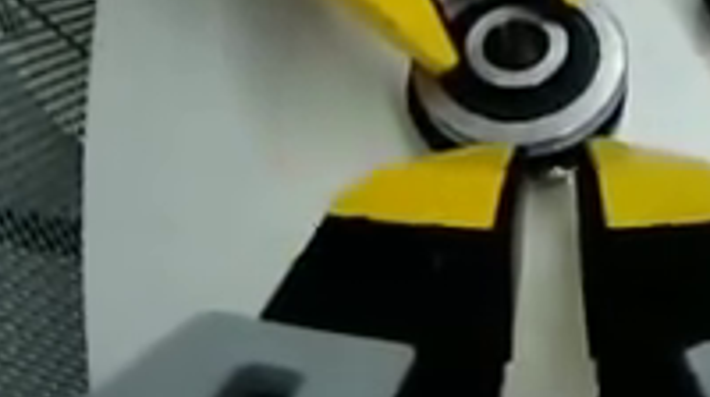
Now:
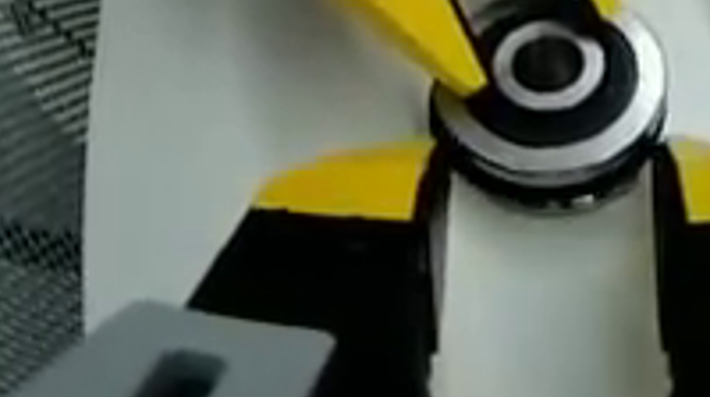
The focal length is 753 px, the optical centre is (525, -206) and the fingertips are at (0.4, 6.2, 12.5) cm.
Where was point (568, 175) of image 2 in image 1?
[535, 147]
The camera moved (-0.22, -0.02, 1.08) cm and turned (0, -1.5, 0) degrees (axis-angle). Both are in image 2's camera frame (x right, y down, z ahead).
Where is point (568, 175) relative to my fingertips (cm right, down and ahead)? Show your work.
Same point in image 1: (535, 147)
Lens distortion: too large to triangulate
Depth by eye ≈ 11.2 cm
Right of the camera ≈ 0.7 cm
Down from the camera ≈ 6.3 cm
From the fingertips = (right, down, depth) - fingertips = (0.7, 6.3, 11.2) - (0.4, 6.2, 12.5) = (0.3, 0.1, -1.3) cm
Between the fingers? yes
